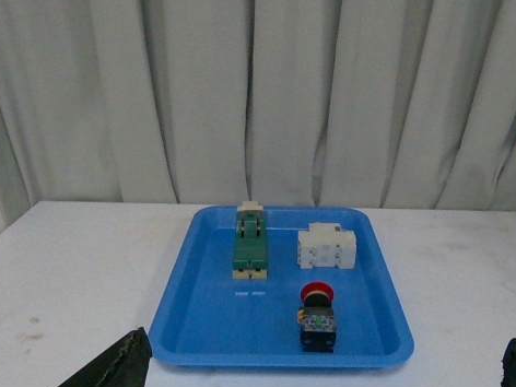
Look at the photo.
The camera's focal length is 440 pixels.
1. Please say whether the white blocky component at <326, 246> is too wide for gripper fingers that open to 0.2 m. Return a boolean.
false
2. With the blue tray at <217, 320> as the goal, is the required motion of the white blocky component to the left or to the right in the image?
left
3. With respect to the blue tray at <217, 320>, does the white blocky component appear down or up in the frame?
up
